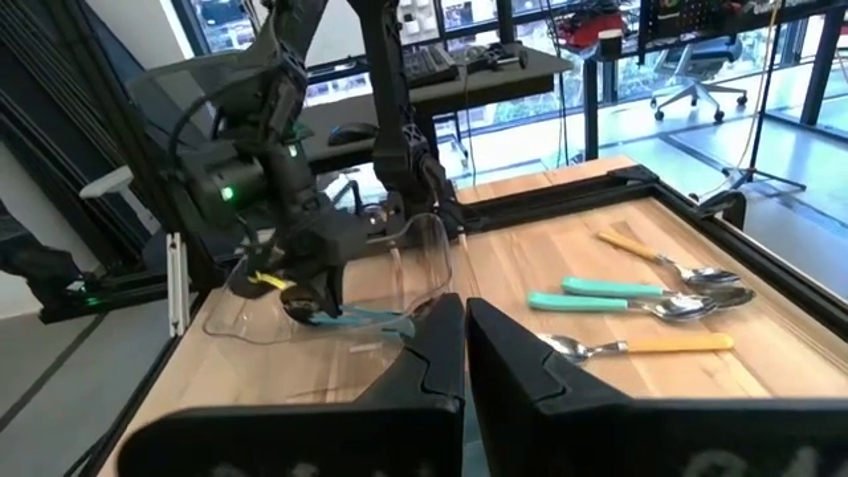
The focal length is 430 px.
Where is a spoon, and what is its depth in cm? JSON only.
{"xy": [708, 276], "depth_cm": 47.5}
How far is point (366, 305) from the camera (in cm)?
57.0
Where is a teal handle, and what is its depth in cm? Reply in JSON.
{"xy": [546, 302], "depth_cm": 49.7}
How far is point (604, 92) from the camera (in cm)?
353.0
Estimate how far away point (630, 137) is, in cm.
308.5
